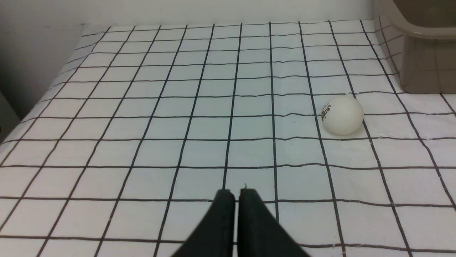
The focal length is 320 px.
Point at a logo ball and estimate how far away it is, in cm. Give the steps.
Pixel: (341, 115)
Edges: (322, 122), (362, 108)
Size in pixels = sqrt((362 - 322)^2 + (122 - 108)^2) = 42 px
True size ≈ 4.0 cm
Distance from the camera = focal length * true size / size in pixels = 320 * 4.0 / 42 = 30.5 cm
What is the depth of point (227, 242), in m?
0.080
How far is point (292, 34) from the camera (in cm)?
49.7
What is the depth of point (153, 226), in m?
0.270
